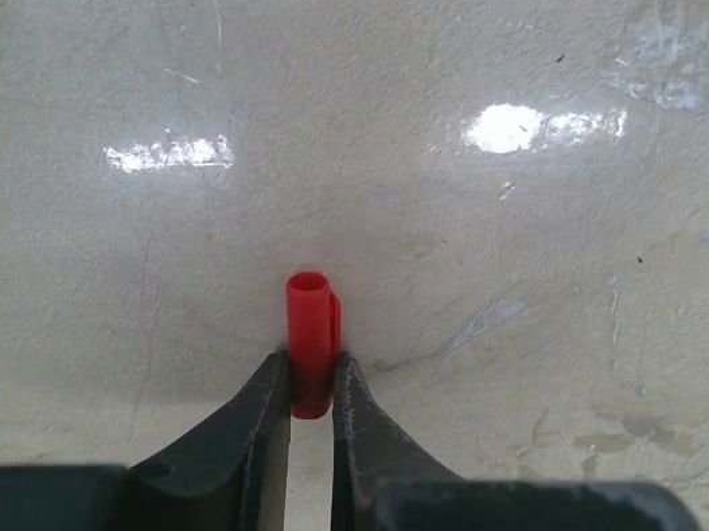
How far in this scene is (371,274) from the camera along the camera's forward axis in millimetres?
138

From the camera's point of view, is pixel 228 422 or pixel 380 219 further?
pixel 380 219

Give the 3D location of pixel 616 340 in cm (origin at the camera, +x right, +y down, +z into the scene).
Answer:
(7.5, 2.1, 15.0)

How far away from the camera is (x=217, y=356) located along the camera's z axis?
0.490ft

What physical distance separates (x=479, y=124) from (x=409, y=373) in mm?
73

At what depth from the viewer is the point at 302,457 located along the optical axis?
16.9cm

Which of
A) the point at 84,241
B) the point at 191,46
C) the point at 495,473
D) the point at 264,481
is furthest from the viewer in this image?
the point at 495,473

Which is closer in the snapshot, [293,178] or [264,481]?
[264,481]

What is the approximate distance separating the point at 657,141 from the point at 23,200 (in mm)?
152

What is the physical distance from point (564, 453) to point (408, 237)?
0.317 feet

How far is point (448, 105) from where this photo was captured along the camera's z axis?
118mm

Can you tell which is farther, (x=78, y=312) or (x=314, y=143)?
(x=78, y=312)

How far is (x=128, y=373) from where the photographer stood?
15.1 centimetres

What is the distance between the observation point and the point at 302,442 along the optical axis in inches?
6.54

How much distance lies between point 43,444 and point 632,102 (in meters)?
0.19

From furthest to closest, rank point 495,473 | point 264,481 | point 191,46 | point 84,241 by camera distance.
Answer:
point 495,473, point 84,241, point 191,46, point 264,481

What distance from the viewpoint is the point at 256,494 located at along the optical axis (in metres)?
0.08

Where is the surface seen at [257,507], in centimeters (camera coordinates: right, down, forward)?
(-1.6, 3.9, 8.3)

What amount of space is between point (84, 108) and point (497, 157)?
3.73 inches

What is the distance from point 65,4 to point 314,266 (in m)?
0.08

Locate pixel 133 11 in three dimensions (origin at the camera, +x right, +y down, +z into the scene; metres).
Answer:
(-0.045, -0.052, 0.107)

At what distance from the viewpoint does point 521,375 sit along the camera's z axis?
0.509 feet

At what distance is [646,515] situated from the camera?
0.107ft
